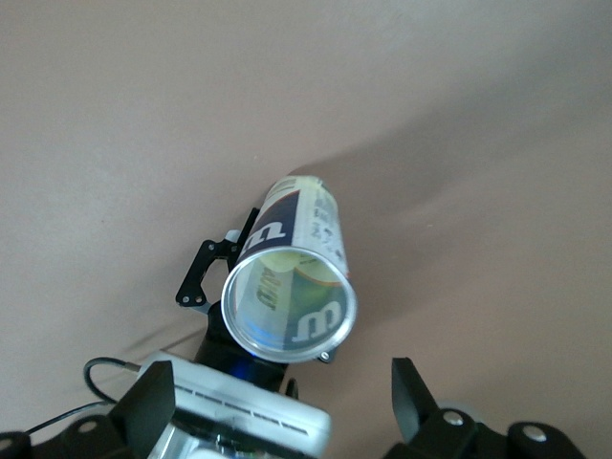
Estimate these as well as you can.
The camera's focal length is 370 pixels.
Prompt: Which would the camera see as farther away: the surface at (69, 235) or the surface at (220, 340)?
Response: The surface at (69, 235)

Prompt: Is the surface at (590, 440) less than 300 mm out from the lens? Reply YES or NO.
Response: NO

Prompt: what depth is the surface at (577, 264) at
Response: 410 mm

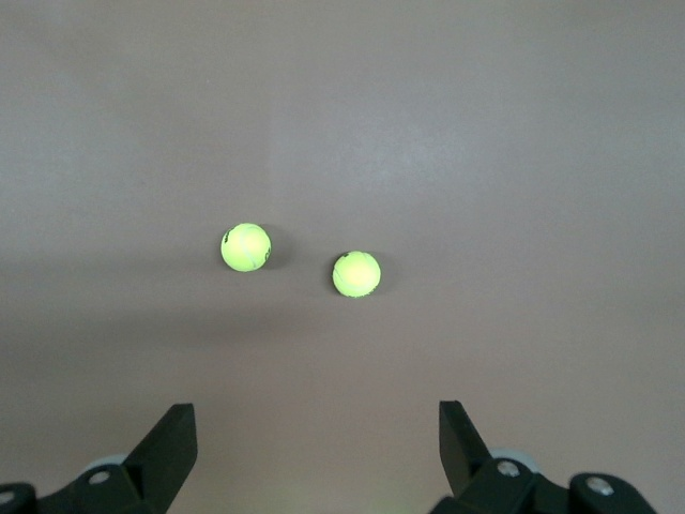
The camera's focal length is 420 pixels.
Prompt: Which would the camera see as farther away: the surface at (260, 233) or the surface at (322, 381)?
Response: The surface at (322, 381)

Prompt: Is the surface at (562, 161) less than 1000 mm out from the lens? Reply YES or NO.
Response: YES

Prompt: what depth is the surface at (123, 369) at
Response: 629 mm

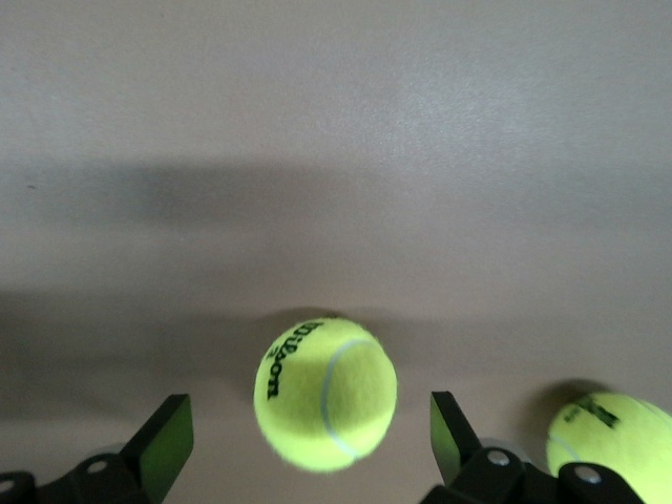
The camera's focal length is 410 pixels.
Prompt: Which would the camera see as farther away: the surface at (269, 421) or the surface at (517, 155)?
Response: The surface at (517, 155)

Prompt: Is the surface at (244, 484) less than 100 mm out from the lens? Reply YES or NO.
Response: NO

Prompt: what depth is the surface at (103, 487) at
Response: 95 mm

